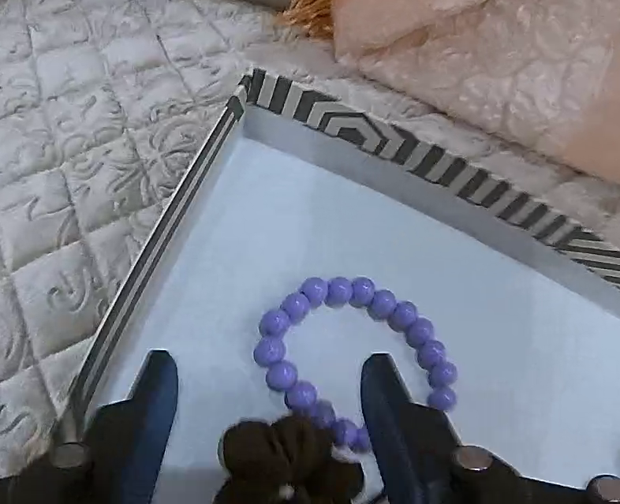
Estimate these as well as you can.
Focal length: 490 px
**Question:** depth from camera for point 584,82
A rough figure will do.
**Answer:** Approximately 21 cm.

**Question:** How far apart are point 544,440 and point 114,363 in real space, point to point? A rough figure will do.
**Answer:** Approximately 17 cm.

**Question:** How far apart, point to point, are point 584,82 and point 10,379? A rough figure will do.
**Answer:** Approximately 29 cm.

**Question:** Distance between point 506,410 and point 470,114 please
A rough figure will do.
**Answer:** Approximately 15 cm.

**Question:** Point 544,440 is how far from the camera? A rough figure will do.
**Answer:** Approximately 18 cm.

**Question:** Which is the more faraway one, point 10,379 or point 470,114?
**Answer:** Point 470,114.

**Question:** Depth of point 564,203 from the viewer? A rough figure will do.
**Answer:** Approximately 25 cm.

